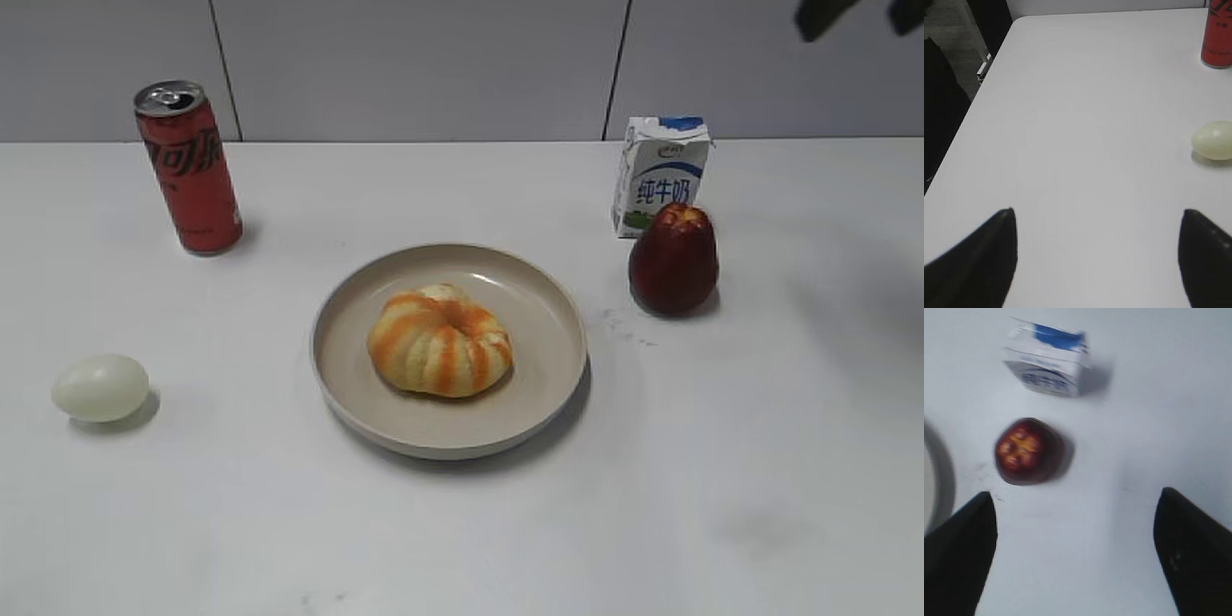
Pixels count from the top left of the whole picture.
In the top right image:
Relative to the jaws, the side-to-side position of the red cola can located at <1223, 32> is 7.0 inches to the right.
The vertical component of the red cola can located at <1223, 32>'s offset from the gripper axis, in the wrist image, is 2.4 inches up.
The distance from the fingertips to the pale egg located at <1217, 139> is 10.7 inches.
